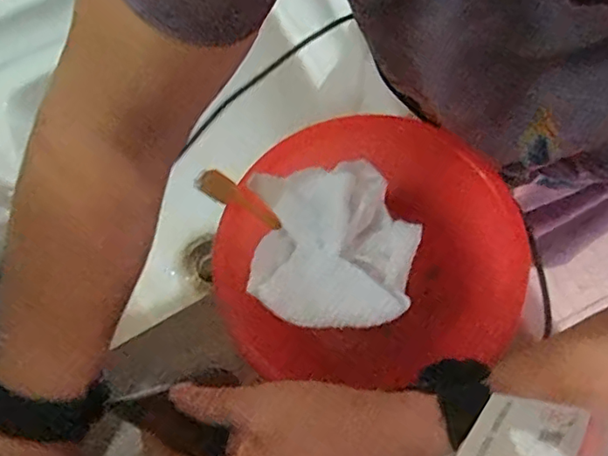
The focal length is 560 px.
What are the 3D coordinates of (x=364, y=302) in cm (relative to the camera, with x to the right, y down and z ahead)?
(3.6, 4.4, 32.9)

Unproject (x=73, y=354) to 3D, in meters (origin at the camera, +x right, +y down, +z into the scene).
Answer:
(-0.129, 0.071, 0.316)

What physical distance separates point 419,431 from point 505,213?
0.198m

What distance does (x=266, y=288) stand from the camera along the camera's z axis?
1.135ft

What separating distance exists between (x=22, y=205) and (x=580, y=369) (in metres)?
0.295

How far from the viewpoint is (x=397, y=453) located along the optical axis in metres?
0.236

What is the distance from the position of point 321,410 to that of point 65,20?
1.672 ft

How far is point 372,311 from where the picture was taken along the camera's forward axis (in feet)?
1.067

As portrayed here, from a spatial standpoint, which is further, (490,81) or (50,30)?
(50,30)

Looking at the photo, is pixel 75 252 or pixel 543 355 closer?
pixel 543 355

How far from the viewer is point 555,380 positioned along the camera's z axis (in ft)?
0.827

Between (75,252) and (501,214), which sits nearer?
(75,252)

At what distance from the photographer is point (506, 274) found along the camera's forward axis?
38.1 centimetres

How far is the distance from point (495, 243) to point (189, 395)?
231mm

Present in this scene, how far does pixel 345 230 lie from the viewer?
1.117 feet

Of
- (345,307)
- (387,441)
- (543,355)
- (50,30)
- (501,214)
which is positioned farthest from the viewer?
(50,30)

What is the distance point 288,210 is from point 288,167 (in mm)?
67

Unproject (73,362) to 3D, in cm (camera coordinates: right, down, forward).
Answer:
(-12.9, 7.5, 31.8)

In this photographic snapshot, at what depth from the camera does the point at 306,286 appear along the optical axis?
1.120 feet

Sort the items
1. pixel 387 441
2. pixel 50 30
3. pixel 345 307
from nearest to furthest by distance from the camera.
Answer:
pixel 387 441, pixel 345 307, pixel 50 30

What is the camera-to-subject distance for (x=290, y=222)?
0.354 meters

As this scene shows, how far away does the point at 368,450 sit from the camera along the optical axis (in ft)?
0.789

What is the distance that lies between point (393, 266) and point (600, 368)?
0.127 m
